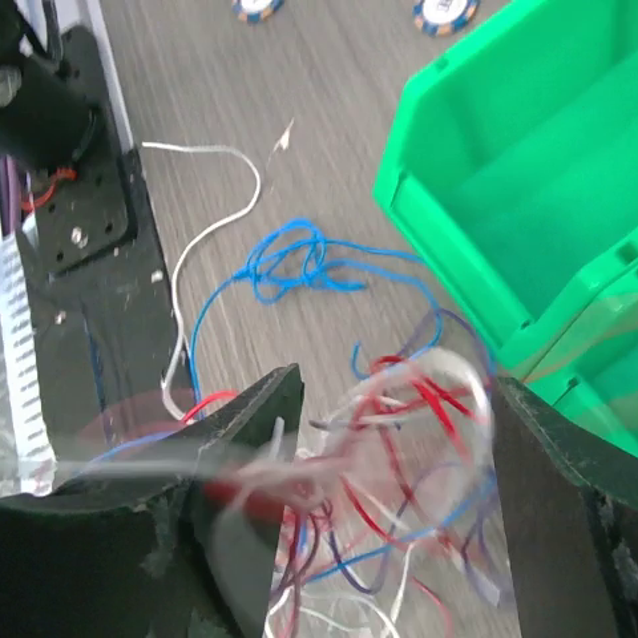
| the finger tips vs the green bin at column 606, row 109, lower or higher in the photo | Lower. |
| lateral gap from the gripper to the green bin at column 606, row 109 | Right 11 cm. |
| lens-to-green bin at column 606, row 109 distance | 29 cm. |
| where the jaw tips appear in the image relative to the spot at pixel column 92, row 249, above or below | Below. |
